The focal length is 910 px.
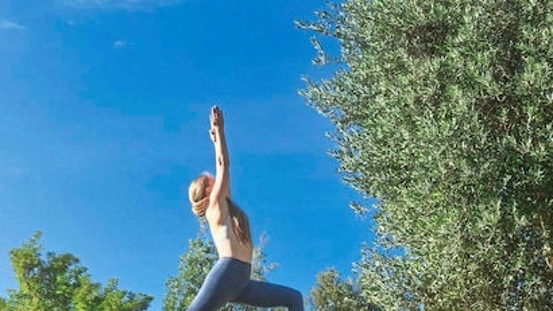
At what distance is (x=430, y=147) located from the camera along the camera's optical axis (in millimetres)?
16302

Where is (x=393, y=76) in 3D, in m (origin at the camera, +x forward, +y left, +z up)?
(18.10, -2.32, 1.59)

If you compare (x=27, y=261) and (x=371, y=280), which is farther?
(x=27, y=261)

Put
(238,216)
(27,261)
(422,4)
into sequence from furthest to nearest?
(27,261) → (422,4) → (238,216)

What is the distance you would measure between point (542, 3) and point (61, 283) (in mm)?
24222

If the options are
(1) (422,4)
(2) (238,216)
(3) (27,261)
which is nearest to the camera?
(2) (238,216)

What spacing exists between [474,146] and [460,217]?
132 cm

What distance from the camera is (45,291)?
34947mm

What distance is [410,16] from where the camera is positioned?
17671 millimetres

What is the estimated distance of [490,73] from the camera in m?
16.2

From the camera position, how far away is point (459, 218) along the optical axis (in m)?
16.5

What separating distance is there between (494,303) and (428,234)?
6.75 ft

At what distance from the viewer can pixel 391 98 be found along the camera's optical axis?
17.3 m

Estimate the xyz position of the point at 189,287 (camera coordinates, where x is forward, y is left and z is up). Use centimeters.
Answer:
(3671, 348, -528)

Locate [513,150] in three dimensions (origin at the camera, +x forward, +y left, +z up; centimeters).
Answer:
(1634, -423, 10)

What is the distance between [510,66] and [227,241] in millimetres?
6348

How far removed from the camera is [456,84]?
16.7 meters

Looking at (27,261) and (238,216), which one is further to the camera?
(27,261)

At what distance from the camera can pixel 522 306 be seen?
18.8 m

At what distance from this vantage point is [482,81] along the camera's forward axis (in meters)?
16.1

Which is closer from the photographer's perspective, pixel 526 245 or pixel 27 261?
pixel 526 245

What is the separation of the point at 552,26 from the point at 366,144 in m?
4.56

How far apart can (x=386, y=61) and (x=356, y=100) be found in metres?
1.53
